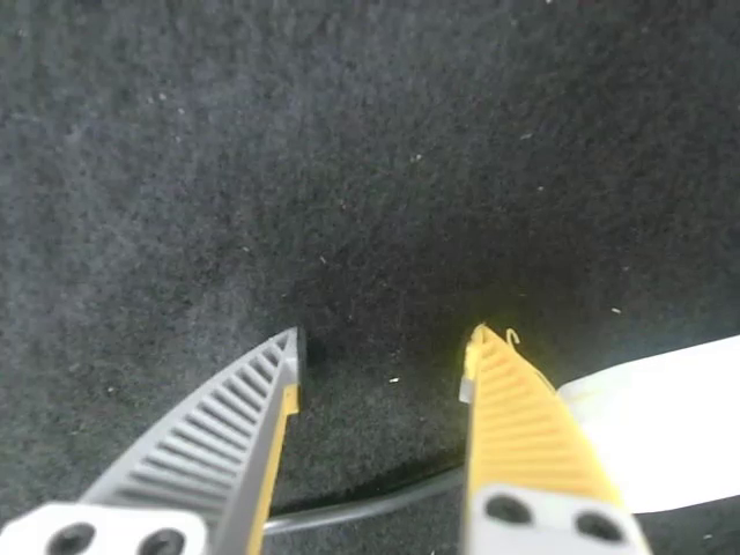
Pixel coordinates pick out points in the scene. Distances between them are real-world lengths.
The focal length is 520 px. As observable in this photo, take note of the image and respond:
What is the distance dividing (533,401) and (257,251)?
2.40 inches

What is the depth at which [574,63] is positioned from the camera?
0.322 feet

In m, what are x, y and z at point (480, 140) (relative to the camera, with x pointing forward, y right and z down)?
(0.103, 0.024, -0.025)

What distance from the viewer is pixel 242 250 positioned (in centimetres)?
10.8

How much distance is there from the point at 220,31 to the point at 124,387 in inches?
3.10

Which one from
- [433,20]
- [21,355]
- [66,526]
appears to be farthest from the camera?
[21,355]

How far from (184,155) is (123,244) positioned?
23mm

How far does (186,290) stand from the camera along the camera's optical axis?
0.111m

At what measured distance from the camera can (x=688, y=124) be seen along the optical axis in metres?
0.103

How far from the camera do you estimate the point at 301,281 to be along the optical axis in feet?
0.366

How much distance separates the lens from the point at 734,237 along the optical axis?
11.1 cm

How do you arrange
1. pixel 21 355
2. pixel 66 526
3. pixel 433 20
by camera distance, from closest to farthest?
pixel 66 526 < pixel 433 20 < pixel 21 355

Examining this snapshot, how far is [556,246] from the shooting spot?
0.364 feet

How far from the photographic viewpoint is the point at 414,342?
11.8cm

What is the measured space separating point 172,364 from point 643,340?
106 mm

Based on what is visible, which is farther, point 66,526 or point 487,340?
point 487,340

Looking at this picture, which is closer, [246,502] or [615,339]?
[246,502]

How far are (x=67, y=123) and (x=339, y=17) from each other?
53 mm

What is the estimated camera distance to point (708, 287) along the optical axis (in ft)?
0.377

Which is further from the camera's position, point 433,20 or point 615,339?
point 615,339

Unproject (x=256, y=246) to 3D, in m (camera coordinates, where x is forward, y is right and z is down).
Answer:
(0.108, -0.021, -0.005)

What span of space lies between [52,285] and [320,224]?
2.24 inches

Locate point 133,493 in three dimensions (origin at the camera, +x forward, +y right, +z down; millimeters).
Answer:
(78, -33, 33)
